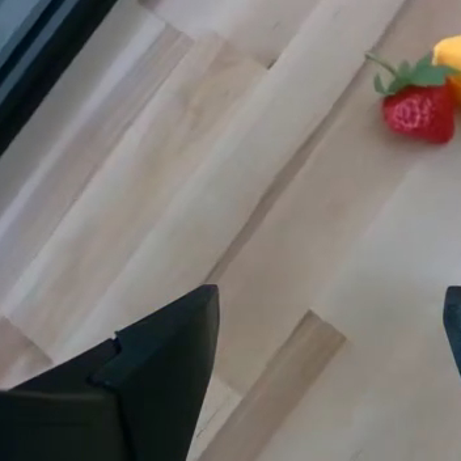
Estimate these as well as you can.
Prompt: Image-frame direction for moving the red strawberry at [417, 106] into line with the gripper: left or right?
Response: Left.

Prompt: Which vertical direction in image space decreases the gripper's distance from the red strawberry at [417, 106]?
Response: Up.

